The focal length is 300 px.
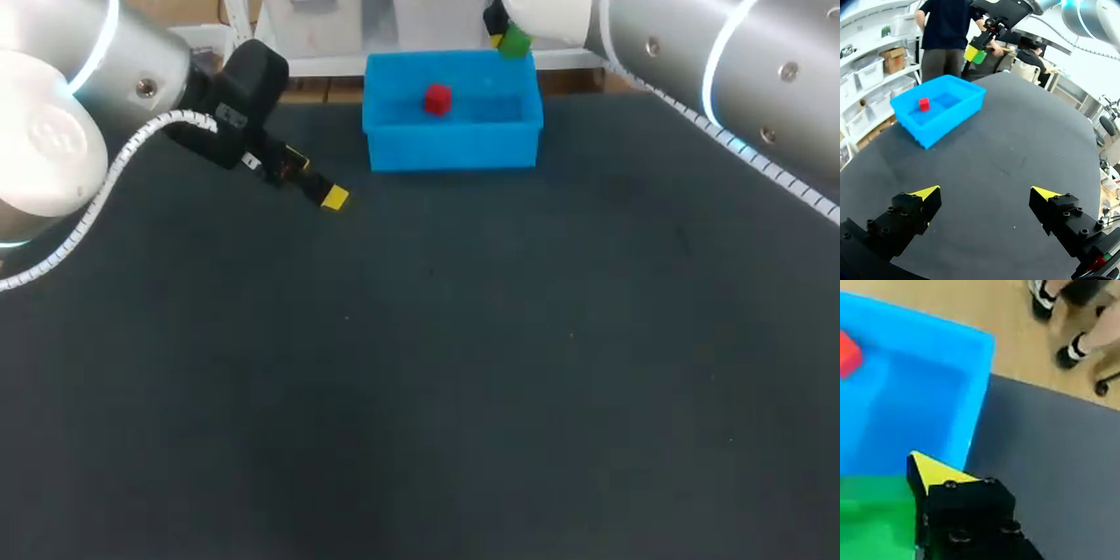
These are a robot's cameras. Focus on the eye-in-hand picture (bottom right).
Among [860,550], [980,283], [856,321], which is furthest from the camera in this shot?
[980,283]

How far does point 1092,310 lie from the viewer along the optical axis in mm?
1247

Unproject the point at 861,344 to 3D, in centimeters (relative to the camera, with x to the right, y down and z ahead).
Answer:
(-11.5, -7.3, 27.1)

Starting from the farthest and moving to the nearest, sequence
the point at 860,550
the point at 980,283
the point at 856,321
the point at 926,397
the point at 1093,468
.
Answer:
the point at 980,283, the point at 1093,468, the point at 926,397, the point at 856,321, the point at 860,550

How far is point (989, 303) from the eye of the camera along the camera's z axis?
1147 millimetres

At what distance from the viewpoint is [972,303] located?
3.718 ft

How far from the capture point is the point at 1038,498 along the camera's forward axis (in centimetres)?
28.8

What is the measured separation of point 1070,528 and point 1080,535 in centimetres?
1.7

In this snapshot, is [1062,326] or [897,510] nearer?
[897,510]

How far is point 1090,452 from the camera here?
310 millimetres

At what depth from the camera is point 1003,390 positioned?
0.990 feet

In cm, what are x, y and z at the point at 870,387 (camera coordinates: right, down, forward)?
(-10.2, -3.0, 26.8)

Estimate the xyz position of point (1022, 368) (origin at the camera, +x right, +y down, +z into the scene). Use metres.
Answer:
(0.163, -0.182, 1.117)

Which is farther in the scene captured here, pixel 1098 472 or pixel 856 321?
pixel 1098 472

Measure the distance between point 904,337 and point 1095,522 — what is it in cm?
27.3

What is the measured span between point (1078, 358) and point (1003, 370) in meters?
0.288

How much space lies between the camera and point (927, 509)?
8.5 centimetres

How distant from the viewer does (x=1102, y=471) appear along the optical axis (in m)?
0.309

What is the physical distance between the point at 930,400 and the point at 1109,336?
841mm

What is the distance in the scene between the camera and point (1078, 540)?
0.947 ft

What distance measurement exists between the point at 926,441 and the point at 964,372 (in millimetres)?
74

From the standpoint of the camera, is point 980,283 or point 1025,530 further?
point 980,283

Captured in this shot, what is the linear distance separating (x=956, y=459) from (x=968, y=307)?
1.030 metres
